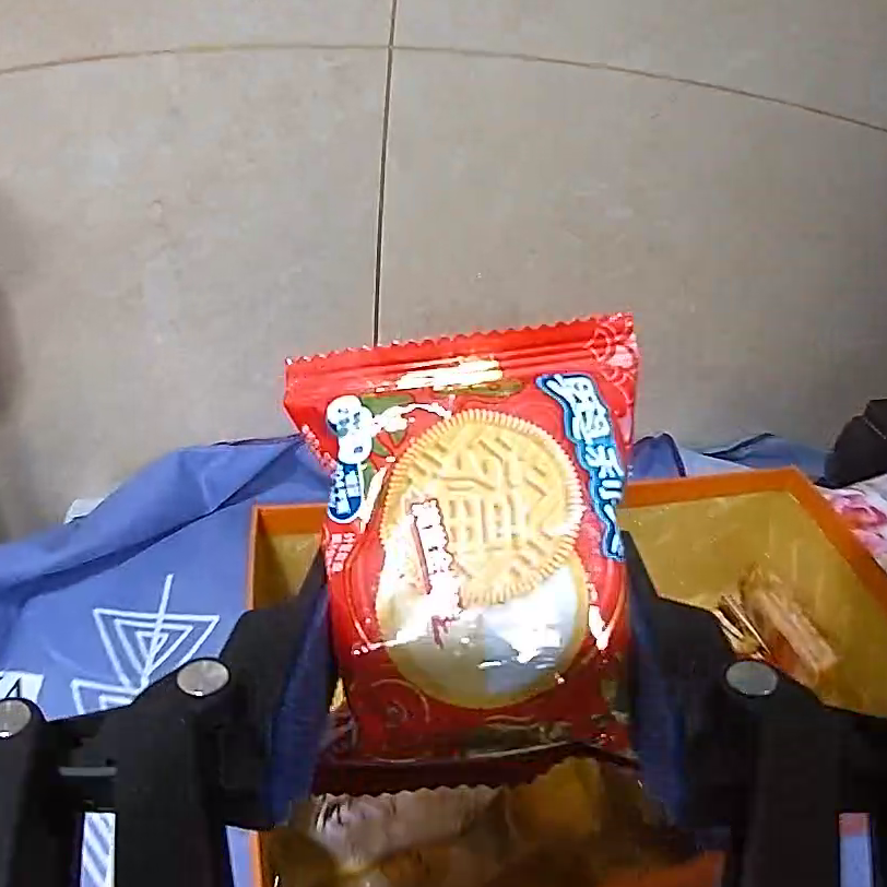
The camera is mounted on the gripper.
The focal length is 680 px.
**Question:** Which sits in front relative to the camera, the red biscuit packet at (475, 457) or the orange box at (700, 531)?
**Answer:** red biscuit packet

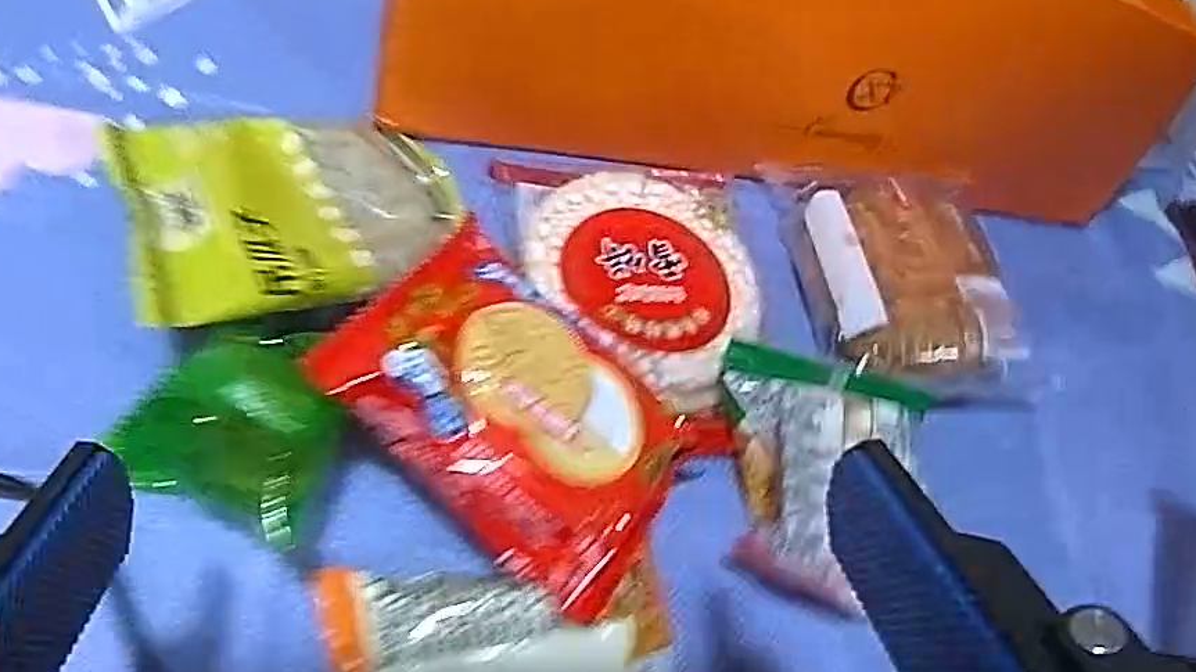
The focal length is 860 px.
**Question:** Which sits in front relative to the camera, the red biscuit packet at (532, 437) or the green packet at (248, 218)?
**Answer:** red biscuit packet

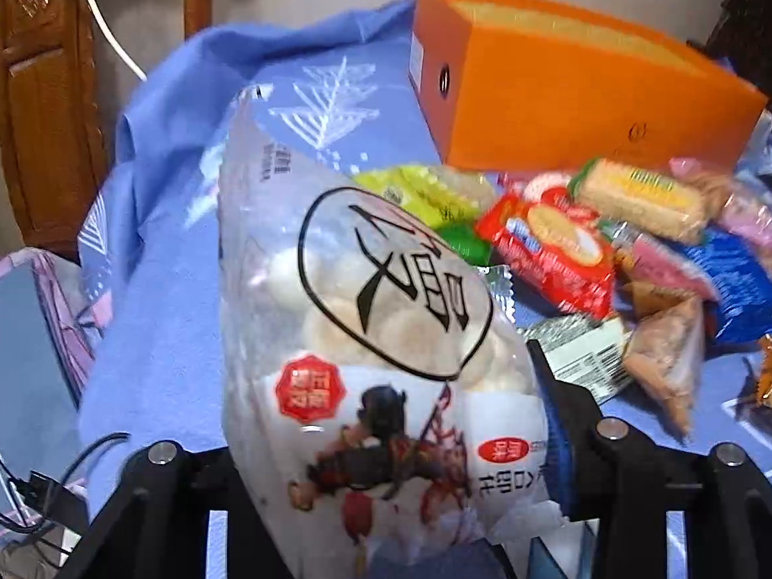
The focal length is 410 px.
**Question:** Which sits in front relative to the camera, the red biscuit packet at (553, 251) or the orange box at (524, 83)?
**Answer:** red biscuit packet

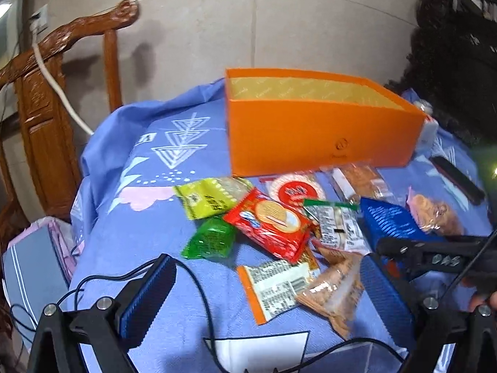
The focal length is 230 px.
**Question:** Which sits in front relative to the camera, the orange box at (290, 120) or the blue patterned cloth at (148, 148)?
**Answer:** orange box

